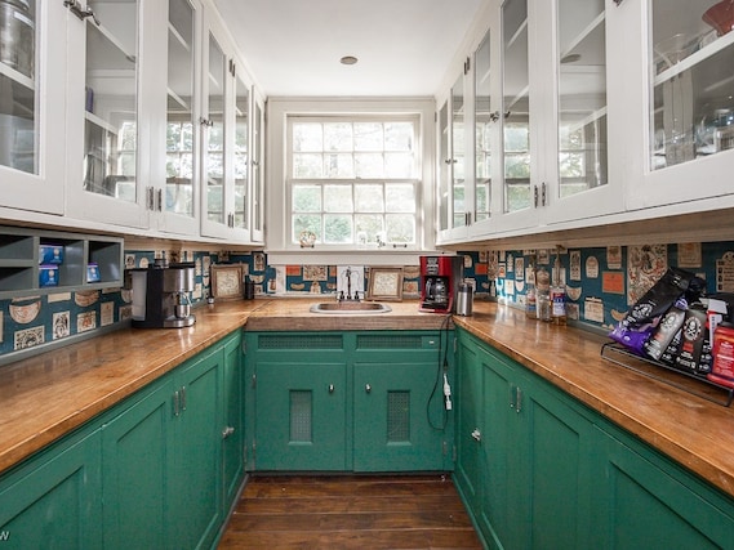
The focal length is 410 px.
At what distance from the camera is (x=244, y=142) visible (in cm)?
254

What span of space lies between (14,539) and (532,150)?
1799mm

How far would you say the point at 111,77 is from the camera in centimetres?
124

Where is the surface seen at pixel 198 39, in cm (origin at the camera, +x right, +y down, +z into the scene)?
(-77, -108, 183)

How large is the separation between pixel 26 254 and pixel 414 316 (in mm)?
1790

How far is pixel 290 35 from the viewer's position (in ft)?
7.30

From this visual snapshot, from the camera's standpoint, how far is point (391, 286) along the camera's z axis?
3.08m

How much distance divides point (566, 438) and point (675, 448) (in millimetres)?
439

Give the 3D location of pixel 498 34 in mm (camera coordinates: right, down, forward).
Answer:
(595, -1097, 1876)

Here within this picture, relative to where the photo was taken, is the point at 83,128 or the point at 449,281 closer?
the point at 83,128

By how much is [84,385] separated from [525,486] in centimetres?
139

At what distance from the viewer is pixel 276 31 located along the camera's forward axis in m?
2.19

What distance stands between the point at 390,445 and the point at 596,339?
126cm

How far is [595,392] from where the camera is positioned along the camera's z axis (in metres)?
0.99

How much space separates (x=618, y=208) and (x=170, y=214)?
1.53m

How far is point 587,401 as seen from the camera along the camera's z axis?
3.25ft

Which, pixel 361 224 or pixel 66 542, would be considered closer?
pixel 66 542

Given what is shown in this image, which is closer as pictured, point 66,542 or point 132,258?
point 66,542

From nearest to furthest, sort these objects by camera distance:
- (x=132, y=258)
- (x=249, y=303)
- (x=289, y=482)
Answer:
(x=132, y=258) < (x=289, y=482) < (x=249, y=303)

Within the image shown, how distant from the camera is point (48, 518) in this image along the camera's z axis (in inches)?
30.0

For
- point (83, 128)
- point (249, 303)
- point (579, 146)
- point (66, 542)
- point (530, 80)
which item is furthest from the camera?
point (249, 303)

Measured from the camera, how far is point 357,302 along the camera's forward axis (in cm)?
294

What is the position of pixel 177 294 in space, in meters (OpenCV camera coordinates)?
(-0.88, 0.09, 1.85)
